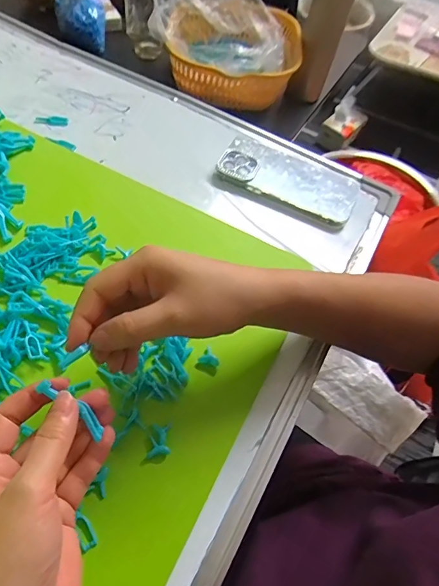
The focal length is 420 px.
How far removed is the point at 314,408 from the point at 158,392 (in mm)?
278

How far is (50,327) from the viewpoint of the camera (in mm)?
357

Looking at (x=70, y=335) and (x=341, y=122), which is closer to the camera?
(x=70, y=335)

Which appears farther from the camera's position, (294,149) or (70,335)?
(294,149)

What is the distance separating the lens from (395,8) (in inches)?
54.84

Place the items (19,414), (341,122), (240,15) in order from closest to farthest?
1. (19,414)
2. (240,15)
3. (341,122)

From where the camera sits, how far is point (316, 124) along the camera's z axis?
1312 millimetres

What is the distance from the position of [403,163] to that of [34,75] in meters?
0.88

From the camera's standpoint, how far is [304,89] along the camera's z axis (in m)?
0.84

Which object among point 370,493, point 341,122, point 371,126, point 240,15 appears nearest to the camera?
point 370,493

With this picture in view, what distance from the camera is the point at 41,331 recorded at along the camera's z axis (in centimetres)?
35.0

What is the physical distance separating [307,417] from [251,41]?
0.64m

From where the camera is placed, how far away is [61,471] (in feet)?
0.84

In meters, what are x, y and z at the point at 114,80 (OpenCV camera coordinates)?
(-0.142, -0.280, 0.562)

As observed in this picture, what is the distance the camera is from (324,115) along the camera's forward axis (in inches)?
49.88

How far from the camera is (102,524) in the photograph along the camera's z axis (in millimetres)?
281

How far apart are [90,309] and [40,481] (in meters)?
0.11

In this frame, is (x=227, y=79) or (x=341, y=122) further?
(x=341, y=122)

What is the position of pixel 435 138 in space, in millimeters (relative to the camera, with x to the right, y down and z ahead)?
(644, -462, 1379)

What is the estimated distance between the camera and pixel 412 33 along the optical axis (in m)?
1.19

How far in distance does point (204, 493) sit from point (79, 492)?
0.350 ft

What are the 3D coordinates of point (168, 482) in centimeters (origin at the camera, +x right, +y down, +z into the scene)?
(-4.0, 14.6, 31.2)

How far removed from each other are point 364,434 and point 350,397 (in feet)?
0.17
